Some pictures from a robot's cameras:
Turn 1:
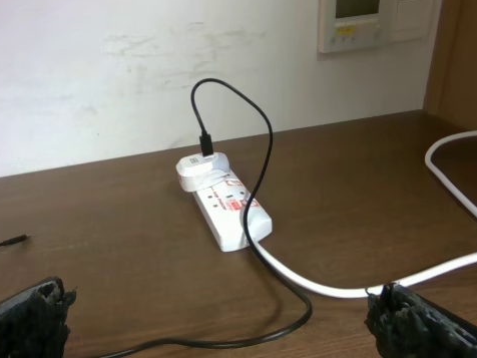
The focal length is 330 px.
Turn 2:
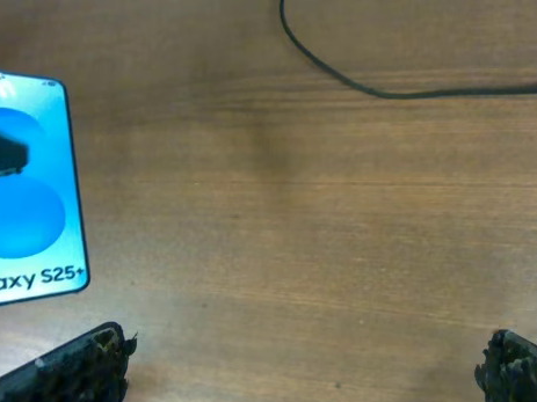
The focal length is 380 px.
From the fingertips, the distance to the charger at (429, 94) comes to 11.3 inches.
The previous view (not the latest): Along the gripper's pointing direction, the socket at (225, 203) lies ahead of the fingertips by 11.2 inches.
